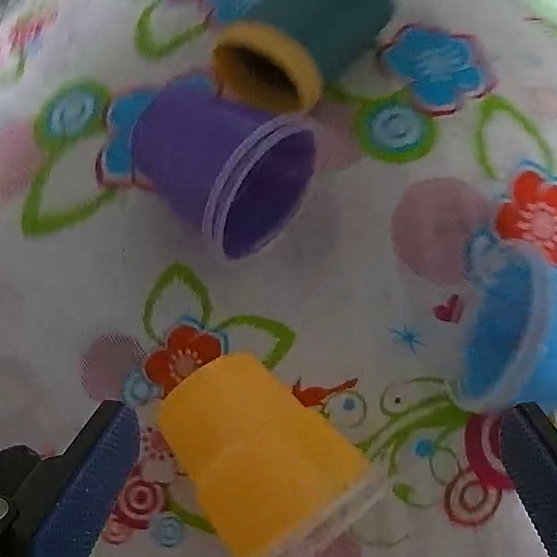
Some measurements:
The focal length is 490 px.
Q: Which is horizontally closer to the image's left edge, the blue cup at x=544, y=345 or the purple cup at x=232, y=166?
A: the purple cup
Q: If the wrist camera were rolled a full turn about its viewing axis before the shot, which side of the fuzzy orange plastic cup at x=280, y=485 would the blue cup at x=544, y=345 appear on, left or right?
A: right
